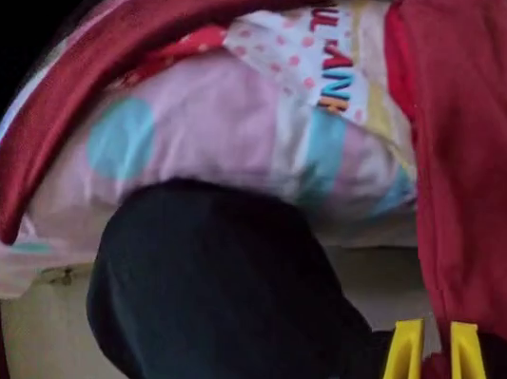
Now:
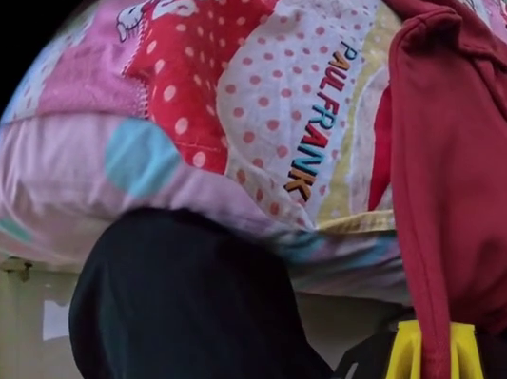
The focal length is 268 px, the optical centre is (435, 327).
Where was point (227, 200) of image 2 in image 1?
[216, 157]
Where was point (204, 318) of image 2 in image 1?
[200, 286]
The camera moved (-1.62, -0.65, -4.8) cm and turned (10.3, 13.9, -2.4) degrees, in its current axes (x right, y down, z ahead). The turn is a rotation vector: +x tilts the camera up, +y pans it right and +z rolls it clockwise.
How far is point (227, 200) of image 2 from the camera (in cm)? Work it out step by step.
Same point in image 1: (216, 157)
Lens distortion: too large to triangulate
Depth ≈ 15.0 cm
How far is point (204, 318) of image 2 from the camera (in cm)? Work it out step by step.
Same point in image 1: (200, 286)
Lens distortion: too large to triangulate
Depth ≈ 13.8 cm
